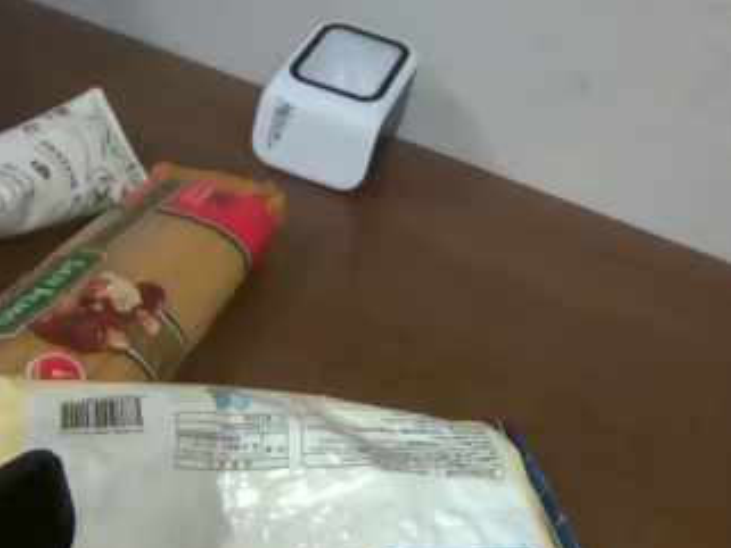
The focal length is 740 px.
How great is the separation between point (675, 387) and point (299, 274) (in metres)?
0.236

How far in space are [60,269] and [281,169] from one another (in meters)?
0.225

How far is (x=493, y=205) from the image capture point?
0.588m

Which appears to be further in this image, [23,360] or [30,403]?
[23,360]

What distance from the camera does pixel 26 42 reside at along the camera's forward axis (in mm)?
662

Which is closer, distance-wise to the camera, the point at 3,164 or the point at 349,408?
the point at 349,408

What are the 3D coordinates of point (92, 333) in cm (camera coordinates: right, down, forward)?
(-11.3, 2.4, 32.0)

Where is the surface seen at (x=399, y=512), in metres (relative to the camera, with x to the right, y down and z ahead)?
(0.013, 0.085, 0.272)

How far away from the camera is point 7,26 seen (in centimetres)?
68.3

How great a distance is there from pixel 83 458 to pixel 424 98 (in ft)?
1.526

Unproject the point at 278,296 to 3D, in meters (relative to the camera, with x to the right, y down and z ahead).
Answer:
(-0.048, 0.012, 0.428)

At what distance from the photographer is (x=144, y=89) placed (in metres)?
0.632

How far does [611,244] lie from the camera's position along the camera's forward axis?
0.574 metres

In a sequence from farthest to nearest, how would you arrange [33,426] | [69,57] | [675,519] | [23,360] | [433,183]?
[69,57] > [433,183] > [675,519] > [23,360] > [33,426]

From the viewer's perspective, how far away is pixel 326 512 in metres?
0.268

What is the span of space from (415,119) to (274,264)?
254mm

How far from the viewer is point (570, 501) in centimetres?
34.3

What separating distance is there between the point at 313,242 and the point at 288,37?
263 millimetres

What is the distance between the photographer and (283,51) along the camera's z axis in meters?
0.669

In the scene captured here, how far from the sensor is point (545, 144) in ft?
2.001

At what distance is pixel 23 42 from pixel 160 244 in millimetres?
388

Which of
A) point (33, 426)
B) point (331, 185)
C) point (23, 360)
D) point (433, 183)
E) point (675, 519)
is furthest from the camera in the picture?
point (433, 183)
